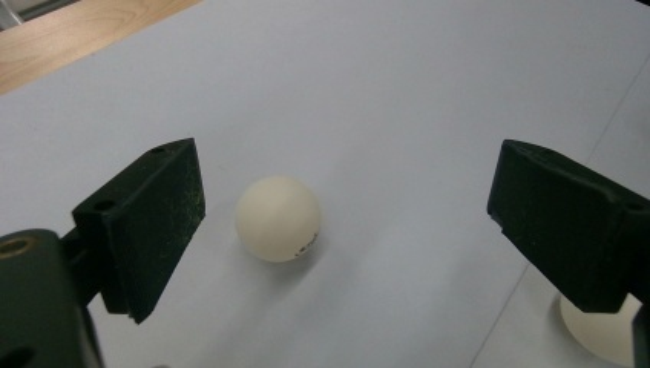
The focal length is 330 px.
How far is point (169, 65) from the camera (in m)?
0.232
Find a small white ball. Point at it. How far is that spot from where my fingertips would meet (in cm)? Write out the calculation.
Where the fingertips would meet: pixel (339, 169), depth ~ 10.8 cm
Small white ball: pixel (278, 209), depth ~ 14.1 cm
Forward = object depth - fingertip depth = 14.1 - 10.8 = 3.3 cm
Right of the fingertips ~ -2.4 cm
Down from the fingertips ~ 1.5 cm
Straight-line distance = sqrt(forward**2 + right**2 + down**2) = sqrt(3.3**2 + (-2.4)**2 + 1.5**2) = 4.3 cm
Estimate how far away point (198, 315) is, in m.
0.150
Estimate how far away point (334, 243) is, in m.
0.172
